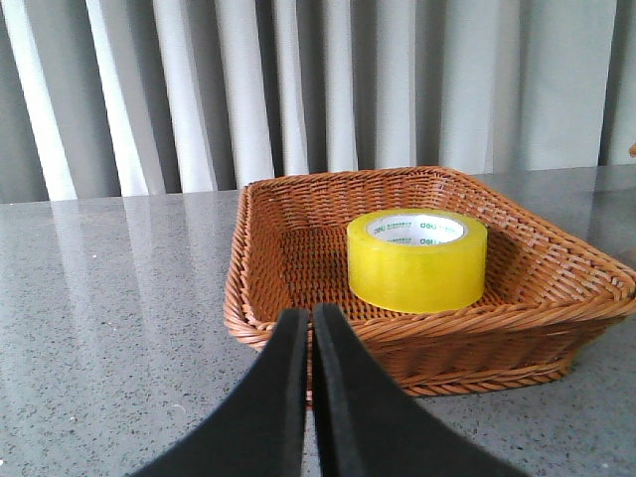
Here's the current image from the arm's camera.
Prompt: Which object lies further away from the lens, point (584,292) or point (581,73)?
Response: Point (581,73).

Prompt: distance camera point (371,280)
(in cm)
Response: About 36.9 centimetres.

Prompt: what is distance between point (584,292) and point (60,256)
(in cm)
Response: About 50.6 centimetres.

Prompt: Along the viewing direction, how far away is point (109,50), in cm?
Response: About 67.5 centimetres.

